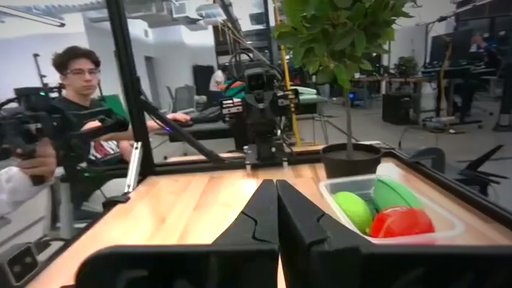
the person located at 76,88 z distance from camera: 1.302m
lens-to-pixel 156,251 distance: 0.034m
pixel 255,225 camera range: 0.066m
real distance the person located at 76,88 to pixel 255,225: 1.561m
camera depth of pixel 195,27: 4.566m
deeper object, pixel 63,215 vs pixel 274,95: Pixel 63,215
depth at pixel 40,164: 0.678m
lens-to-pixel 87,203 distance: 1.234m
